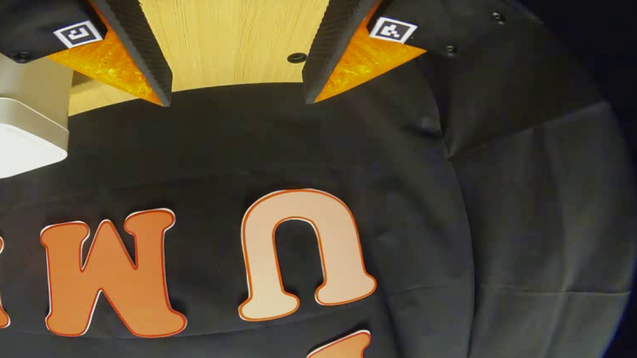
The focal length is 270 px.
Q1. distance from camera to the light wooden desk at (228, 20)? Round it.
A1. 16 inches

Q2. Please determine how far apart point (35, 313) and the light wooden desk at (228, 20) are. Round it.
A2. 33 inches

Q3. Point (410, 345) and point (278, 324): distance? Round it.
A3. 17 inches

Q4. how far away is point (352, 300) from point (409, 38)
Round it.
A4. 25 inches

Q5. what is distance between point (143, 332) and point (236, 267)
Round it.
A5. 11 inches

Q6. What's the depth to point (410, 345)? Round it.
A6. 24 inches

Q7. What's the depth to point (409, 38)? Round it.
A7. 3 inches

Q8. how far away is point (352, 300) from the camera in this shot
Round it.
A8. 24 inches

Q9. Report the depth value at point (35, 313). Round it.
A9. 10 inches

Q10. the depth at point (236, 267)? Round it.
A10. 21 inches

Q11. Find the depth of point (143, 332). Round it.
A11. 15 inches

